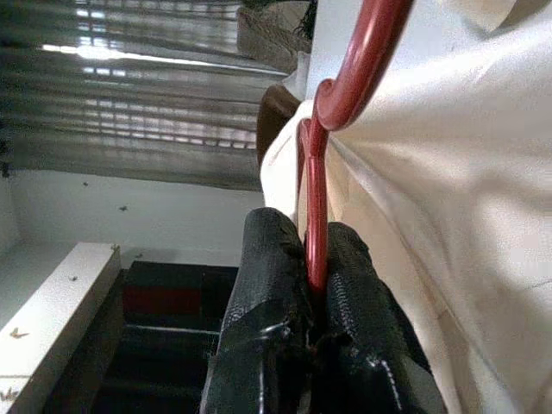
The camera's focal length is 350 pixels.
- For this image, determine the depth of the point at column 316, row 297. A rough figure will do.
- 66 millimetres
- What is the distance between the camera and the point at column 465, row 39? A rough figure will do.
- 169 millimetres
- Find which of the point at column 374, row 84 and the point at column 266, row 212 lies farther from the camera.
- The point at column 266, row 212
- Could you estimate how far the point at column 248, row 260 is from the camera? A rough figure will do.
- 68 millimetres
